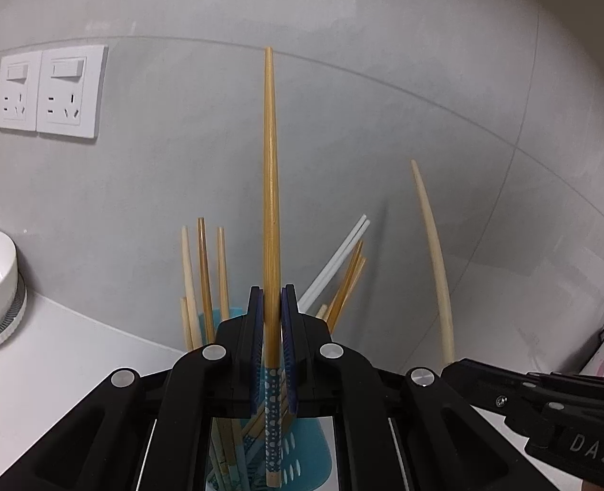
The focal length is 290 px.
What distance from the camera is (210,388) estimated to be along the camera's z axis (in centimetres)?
7.0

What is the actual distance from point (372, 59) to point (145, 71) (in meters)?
0.181

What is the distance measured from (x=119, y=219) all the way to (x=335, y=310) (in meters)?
0.212

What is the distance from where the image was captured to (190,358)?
75mm

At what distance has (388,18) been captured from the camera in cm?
16.9

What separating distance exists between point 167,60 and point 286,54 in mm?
95

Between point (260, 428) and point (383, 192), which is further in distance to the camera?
point (383, 192)

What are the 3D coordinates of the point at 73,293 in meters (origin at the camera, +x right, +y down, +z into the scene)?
(-0.288, 0.067, 0.286)

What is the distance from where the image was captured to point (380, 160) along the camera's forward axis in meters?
0.223

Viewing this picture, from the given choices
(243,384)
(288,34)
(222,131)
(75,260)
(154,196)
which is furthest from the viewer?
(75,260)

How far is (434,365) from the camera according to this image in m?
0.346

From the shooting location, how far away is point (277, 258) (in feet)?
0.437

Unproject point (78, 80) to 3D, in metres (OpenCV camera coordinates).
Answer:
(-0.193, -0.144, 0.169)

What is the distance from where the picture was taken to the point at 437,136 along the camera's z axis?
0.701ft

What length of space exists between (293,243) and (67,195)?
238 mm

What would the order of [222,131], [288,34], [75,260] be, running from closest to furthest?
[288,34], [222,131], [75,260]

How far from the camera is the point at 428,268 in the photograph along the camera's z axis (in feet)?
0.895

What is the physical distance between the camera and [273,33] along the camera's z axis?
0.174 m

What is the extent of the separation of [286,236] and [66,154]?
0.764 feet

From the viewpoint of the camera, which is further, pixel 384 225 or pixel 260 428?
pixel 384 225

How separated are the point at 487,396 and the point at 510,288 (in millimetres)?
258

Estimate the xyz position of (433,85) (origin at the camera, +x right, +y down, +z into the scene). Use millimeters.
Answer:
(110, -126, 194)
